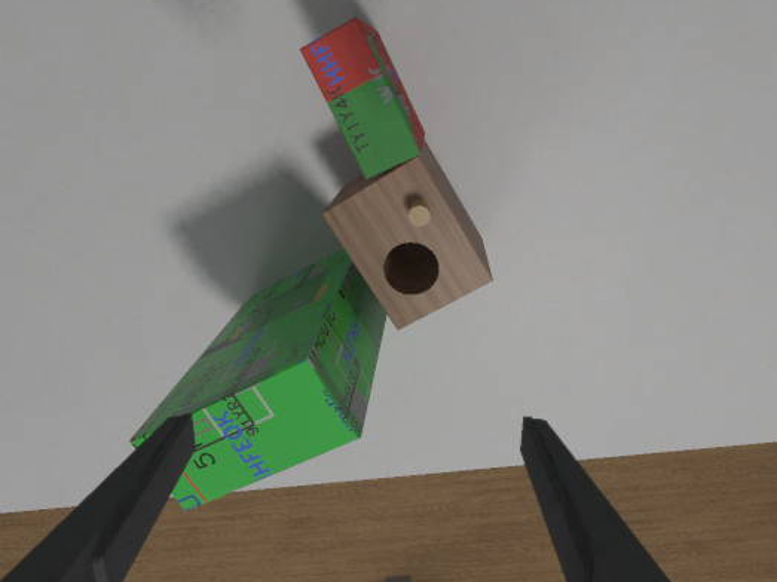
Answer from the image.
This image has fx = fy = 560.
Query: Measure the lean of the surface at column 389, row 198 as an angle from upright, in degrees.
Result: 90
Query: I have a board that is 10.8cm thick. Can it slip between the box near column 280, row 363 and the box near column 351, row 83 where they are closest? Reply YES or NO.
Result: NO
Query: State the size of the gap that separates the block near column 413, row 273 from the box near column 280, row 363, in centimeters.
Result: 0.9
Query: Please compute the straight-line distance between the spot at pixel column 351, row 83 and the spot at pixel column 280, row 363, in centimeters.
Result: 11.9
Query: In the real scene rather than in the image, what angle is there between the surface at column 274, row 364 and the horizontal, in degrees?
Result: 90
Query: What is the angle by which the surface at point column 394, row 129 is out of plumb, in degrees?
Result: 90
